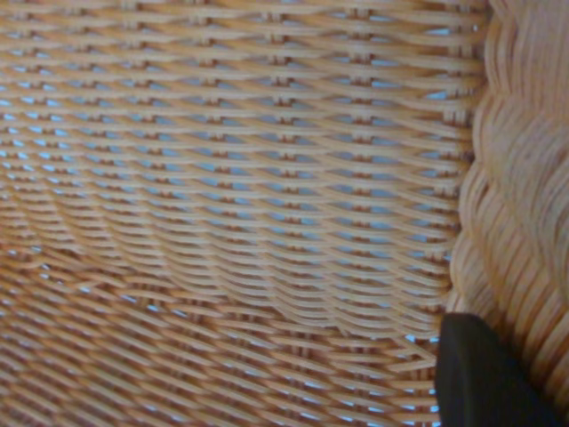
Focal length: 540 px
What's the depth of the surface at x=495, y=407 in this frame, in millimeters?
That's 88 mm.

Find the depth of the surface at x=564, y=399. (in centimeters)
Somewhere near 9.2 cm.

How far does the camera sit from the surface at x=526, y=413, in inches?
Maybe 3.4 in.

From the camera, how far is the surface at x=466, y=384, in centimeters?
That's 9.7 cm.

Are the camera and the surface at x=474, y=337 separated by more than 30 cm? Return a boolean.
False

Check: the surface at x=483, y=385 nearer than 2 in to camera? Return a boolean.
False

